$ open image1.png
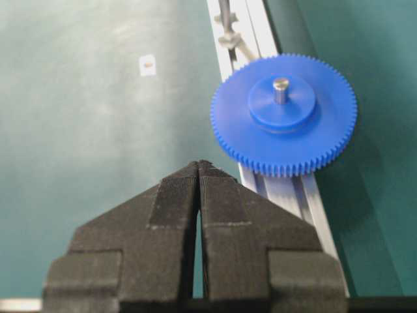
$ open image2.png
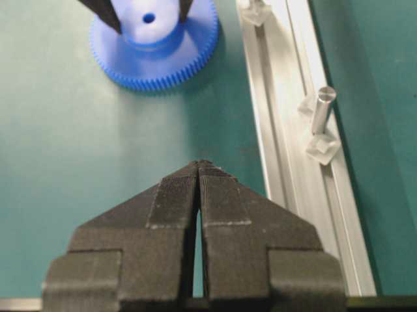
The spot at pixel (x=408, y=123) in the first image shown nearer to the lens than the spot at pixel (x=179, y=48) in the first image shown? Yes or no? Yes.
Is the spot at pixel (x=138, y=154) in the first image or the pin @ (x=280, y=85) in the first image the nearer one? The pin @ (x=280, y=85) in the first image is nearer.
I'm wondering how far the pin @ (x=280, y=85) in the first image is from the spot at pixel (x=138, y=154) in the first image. Looks like 15.9 centimetres.
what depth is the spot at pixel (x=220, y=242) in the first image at I'd estimate 9.1 centimetres.
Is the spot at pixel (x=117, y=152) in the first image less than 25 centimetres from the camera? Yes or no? No.
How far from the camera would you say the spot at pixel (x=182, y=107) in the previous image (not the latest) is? The camera is 43.2 centimetres from the spot at pixel (x=182, y=107) in the previous image (not the latest).
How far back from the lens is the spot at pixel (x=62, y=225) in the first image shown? The camera is 38.6 centimetres from the spot at pixel (x=62, y=225) in the first image shown.
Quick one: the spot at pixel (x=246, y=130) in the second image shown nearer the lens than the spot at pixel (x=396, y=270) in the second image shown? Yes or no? No.
